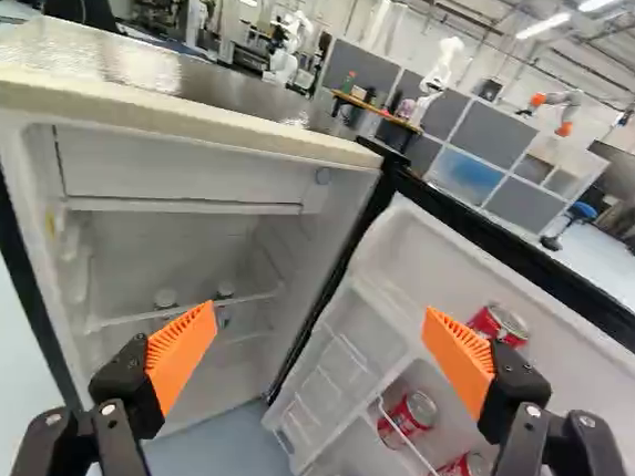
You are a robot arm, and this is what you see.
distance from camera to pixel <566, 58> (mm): 6003
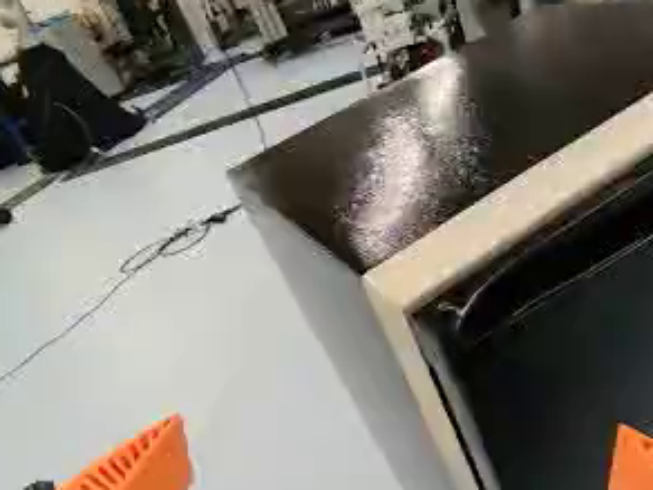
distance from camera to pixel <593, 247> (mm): 279
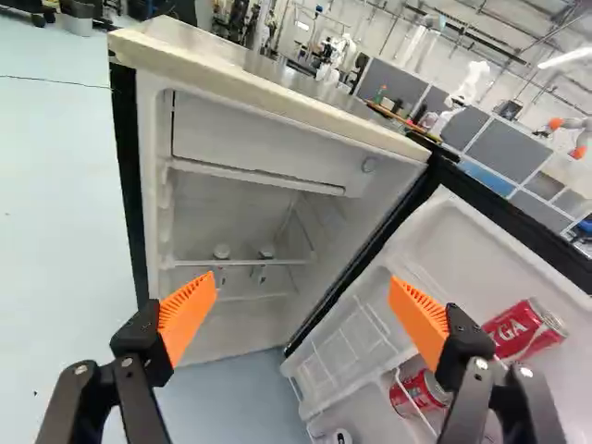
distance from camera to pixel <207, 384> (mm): 659
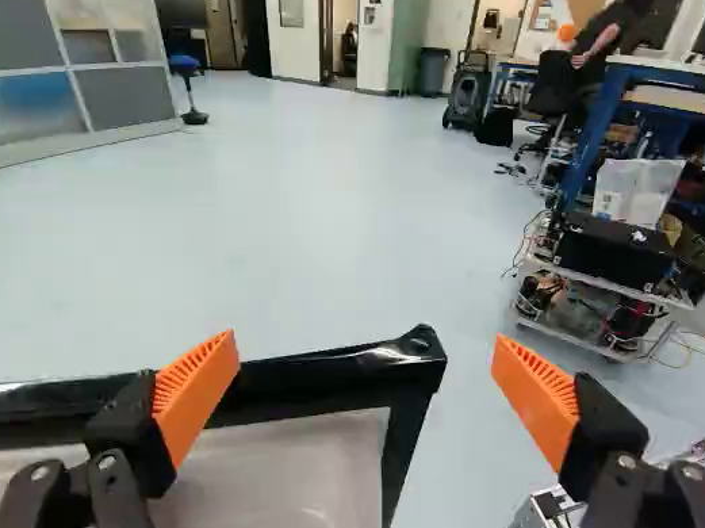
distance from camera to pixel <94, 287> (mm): 1465
